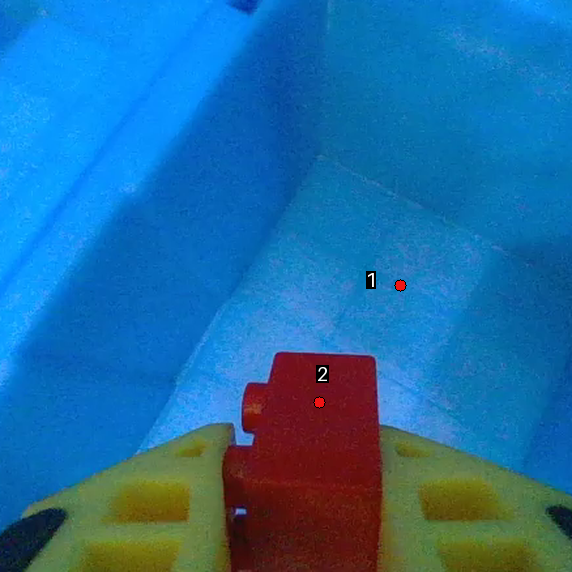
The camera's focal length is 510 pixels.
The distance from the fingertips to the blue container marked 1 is 4.7 inches.
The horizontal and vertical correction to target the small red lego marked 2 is 0.1 inches to the right and 0.7 inches up.
